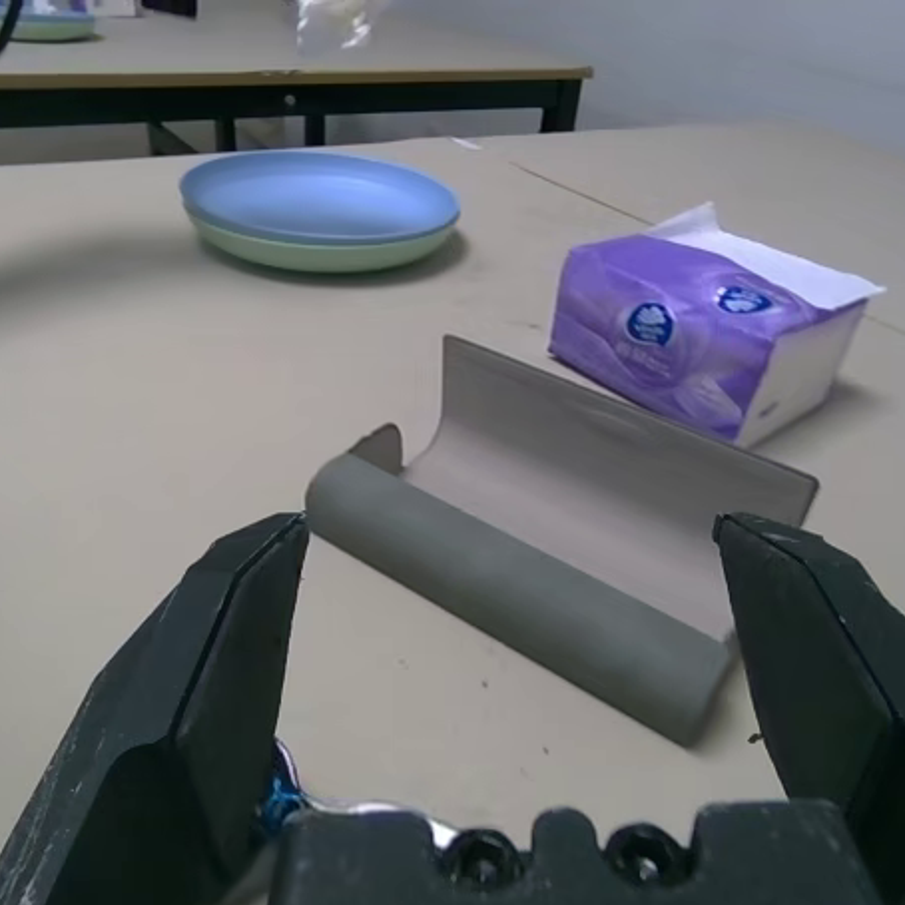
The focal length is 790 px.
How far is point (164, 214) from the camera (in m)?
0.571
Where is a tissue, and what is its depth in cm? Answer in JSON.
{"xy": [704, 323], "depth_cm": 35.1}
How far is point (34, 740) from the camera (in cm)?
21.0
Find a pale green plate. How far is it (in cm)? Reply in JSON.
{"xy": [296, 258], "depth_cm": 48.0}
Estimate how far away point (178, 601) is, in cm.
9.6
